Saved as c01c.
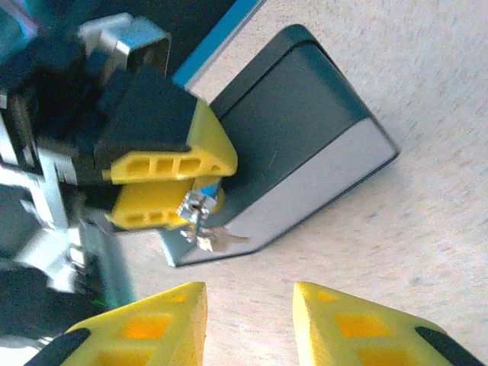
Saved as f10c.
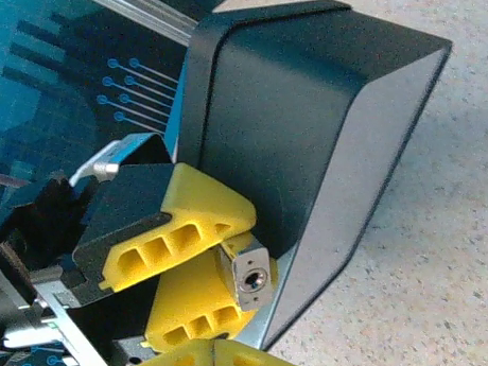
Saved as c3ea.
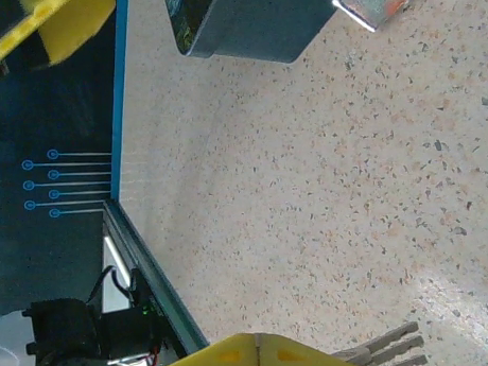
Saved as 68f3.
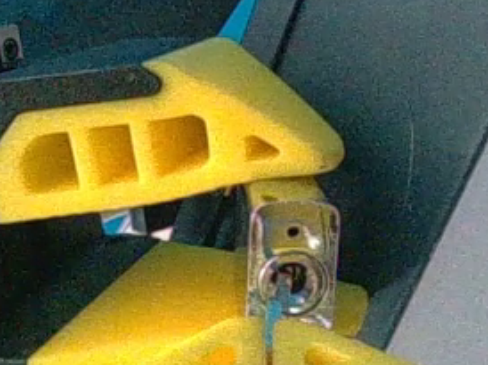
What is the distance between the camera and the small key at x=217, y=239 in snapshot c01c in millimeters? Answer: Looks like 173 mm.
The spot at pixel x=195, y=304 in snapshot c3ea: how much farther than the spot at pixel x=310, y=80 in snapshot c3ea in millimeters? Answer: The gap is 172 mm.
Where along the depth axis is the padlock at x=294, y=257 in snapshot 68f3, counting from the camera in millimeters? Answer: I'd estimate 120 mm.
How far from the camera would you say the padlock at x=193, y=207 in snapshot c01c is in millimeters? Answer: Maybe 162 mm.
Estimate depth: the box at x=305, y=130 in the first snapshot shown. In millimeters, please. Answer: Approximately 163 mm.
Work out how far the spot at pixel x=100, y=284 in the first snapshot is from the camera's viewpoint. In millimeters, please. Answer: About 463 mm from the camera.
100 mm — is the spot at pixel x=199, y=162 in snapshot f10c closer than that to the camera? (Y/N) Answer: N
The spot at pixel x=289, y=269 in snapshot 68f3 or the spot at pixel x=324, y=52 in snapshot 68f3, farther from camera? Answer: My answer is the spot at pixel x=324, y=52 in snapshot 68f3.
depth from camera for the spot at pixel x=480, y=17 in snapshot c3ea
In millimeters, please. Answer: The depth is 165 mm.
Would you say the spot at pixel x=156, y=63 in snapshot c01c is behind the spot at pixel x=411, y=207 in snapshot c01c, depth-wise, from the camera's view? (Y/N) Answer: N
